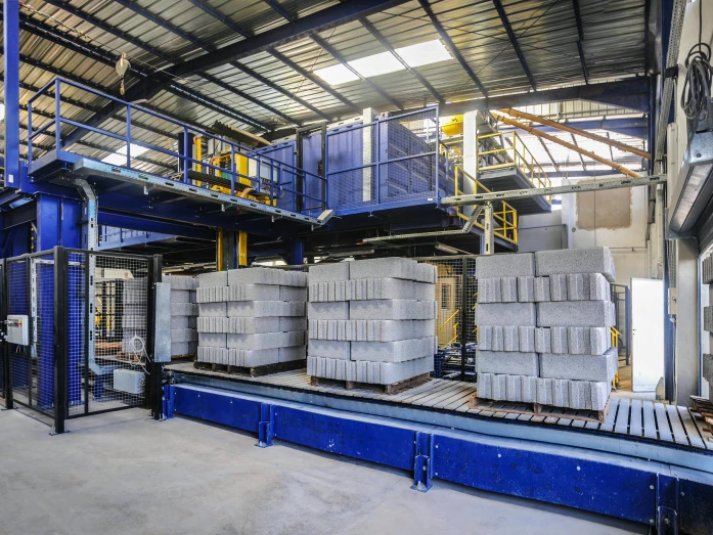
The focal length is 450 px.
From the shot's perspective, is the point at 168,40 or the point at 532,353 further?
the point at 168,40

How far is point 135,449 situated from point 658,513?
18.8 ft

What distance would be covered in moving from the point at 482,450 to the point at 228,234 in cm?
844

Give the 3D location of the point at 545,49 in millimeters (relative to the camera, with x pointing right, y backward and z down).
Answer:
(4999, -11849, -5758)

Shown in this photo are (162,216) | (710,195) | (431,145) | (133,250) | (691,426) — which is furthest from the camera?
(133,250)

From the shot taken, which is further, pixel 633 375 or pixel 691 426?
pixel 633 375

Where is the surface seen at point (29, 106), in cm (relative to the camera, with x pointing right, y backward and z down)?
(-522, -727, -256)

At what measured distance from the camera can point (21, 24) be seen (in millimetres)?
10670

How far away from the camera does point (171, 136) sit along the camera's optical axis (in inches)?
702

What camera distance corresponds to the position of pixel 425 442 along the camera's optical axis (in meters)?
4.79

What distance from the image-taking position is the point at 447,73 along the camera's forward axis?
43.9 feet

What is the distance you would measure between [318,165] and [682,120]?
9.50 m

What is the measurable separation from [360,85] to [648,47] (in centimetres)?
781

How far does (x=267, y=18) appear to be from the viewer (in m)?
11.0

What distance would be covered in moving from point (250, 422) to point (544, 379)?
3.93m

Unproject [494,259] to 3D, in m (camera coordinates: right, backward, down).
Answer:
(1.56, -5.09, -0.09)

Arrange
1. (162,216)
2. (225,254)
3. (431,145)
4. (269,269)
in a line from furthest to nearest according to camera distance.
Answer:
(431,145) → (225,254) → (162,216) → (269,269)

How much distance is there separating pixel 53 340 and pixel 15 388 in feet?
12.1

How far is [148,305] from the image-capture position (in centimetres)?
744

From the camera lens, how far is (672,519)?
352 cm

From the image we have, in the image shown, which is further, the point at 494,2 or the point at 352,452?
the point at 494,2

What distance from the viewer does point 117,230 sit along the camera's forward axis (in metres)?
16.7

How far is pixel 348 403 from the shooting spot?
5.70 metres
